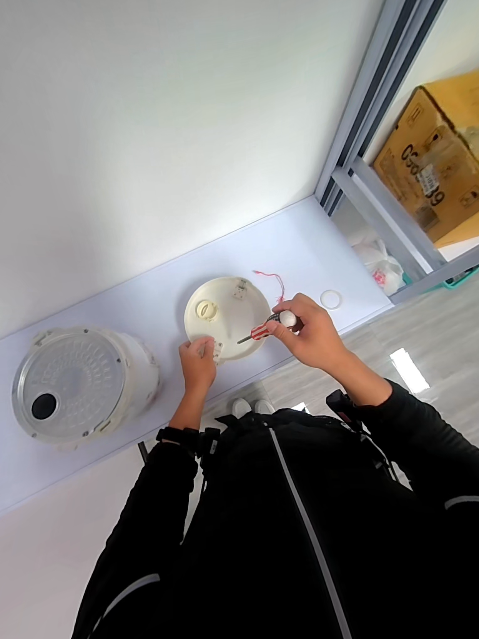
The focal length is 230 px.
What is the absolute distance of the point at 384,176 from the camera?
2.250 feet

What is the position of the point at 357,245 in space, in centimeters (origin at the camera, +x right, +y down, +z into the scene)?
(66.1, -41.6, 129.2)

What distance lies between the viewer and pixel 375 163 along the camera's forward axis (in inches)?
27.67

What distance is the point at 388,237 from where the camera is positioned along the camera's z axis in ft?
1.88

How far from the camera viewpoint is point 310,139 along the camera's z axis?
0.55 meters

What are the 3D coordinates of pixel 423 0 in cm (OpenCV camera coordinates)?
(27.4, -47.5, 34.4)

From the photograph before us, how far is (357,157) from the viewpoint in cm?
60.7

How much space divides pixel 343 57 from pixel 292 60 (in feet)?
0.30

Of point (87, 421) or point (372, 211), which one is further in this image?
point (372, 211)

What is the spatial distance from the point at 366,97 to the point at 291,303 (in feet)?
1.49

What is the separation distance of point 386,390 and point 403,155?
0.64 m

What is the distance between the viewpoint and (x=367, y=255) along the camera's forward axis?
127.5cm

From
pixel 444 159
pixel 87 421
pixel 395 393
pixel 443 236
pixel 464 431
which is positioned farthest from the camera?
pixel 464 431

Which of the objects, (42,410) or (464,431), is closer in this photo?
(42,410)

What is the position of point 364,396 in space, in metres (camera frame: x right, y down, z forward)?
(0.187, 0.115, 0.345)

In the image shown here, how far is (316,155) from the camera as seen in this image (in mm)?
582

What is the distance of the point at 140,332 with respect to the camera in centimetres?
71.0

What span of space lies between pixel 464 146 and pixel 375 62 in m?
0.26

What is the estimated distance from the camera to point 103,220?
0.60m

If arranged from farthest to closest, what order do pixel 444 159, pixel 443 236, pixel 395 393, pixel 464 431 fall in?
1. pixel 464 431
2. pixel 443 236
3. pixel 444 159
4. pixel 395 393

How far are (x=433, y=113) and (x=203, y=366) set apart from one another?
755 millimetres

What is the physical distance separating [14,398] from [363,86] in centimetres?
83.8

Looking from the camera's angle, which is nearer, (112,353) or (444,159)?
(112,353)
